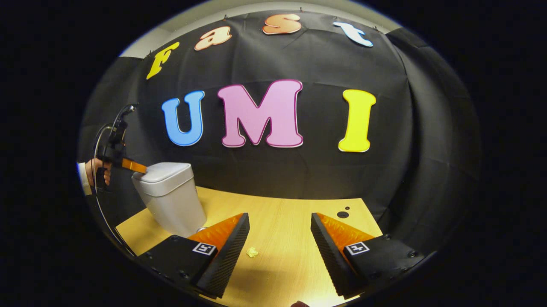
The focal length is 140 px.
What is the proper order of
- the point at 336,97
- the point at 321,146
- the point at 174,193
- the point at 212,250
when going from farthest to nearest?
the point at 321,146 → the point at 336,97 → the point at 174,193 → the point at 212,250

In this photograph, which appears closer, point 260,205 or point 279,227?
point 279,227

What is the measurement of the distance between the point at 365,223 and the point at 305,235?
0.30 m

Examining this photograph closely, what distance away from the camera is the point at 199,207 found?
422 mm

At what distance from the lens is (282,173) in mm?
641

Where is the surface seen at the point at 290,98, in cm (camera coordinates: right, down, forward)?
(6.3, -26.0, 48.7)

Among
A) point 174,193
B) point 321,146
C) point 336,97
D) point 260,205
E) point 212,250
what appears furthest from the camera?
point 260,205

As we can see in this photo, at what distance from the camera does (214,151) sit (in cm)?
64.4

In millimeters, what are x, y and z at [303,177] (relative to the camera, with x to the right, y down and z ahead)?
(136, 112, 638)

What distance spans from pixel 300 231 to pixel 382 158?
563mm

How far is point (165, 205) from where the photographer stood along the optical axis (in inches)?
11.58

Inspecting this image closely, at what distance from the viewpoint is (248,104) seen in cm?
51.6

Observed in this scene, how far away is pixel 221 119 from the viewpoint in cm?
57.3

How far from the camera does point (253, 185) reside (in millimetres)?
699

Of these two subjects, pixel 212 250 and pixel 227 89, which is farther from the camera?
pixel 227 89

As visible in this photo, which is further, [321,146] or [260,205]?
[260,205]

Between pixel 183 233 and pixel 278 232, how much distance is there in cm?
37.6

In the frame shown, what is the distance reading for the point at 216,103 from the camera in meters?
0.55

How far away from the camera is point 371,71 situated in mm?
379

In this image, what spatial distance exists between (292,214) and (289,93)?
0.61m

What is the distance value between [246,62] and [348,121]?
521mm

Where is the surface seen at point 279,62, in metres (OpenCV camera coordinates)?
(0.020, -0.438, 0.432)

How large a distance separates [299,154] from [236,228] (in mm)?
511
